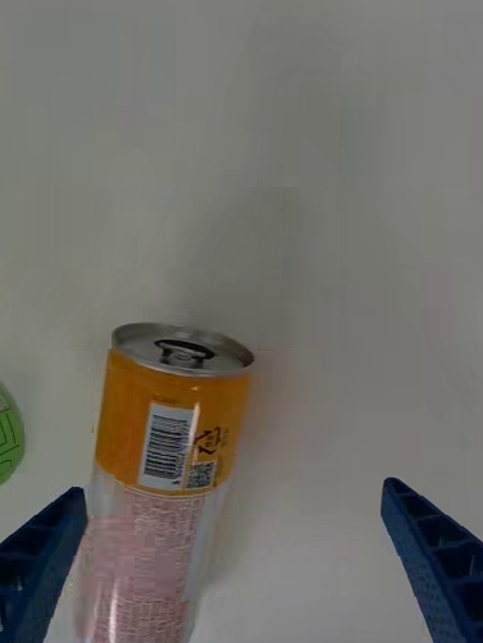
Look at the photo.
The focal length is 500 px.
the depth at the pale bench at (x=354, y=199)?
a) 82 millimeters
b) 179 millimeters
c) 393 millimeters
b) 179 millimeters
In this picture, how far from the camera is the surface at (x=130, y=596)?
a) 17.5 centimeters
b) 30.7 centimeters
a) 17.5 centimeters
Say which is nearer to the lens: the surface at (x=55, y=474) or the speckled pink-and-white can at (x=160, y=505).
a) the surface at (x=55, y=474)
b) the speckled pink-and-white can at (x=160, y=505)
b) the speckled pink-and-white can at (x=160, y=505)
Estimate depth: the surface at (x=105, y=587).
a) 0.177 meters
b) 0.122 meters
a) 0.177 meters
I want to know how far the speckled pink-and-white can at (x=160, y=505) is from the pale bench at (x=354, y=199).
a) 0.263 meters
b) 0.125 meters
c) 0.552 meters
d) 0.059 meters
b) 0.125 meters
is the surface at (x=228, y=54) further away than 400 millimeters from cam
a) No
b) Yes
a) No
